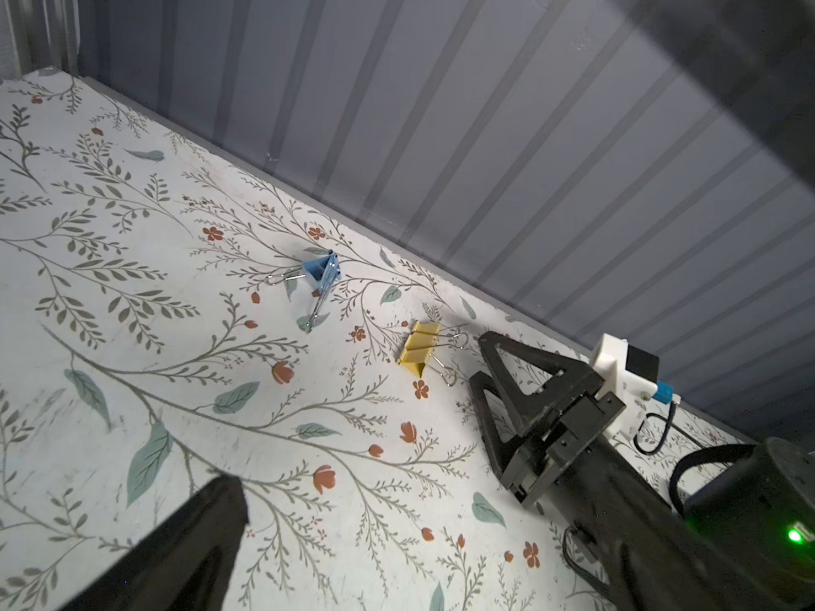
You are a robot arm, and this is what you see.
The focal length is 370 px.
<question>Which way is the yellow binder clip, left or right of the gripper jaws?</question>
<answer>right</answer>
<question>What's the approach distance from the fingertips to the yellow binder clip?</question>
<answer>0.217 m</answer>
